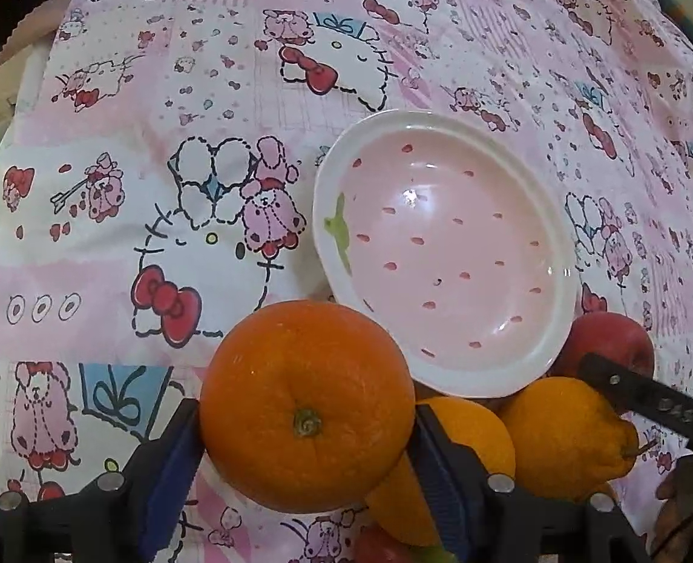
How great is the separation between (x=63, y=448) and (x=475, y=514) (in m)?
0.20

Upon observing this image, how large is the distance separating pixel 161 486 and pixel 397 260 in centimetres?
19.4

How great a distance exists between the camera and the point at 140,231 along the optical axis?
191 mm

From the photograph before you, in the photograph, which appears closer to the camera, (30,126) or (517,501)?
(517,501)

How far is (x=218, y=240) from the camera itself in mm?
203

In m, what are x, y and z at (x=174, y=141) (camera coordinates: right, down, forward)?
(-0.109, -0.094, 0.212)

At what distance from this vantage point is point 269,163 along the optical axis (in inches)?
8.89

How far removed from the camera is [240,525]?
158 millimetres

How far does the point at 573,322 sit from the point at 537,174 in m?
0.13

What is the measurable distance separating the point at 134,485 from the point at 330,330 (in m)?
0.06

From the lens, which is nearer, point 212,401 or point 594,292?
point 212,401

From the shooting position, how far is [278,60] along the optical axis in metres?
0.26

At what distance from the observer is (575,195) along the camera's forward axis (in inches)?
12.07

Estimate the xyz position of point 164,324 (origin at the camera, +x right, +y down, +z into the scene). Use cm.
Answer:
(-9.4, 2.1, 17.6)

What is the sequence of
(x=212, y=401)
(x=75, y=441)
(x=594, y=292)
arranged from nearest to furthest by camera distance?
1. (x=212, y=401)
2. (x=75, y=441)
3. (x=594, y=292)

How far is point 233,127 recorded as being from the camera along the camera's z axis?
0.23 m

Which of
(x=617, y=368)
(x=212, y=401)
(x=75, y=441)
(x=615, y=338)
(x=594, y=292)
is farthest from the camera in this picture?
(x=594, y=292)

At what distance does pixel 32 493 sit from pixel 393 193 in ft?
0.97

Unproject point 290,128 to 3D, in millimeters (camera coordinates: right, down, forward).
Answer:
(-36, -105, 238)

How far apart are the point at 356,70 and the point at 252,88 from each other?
89 mm

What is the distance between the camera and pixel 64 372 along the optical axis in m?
0.15

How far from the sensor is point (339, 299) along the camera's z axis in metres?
0.19
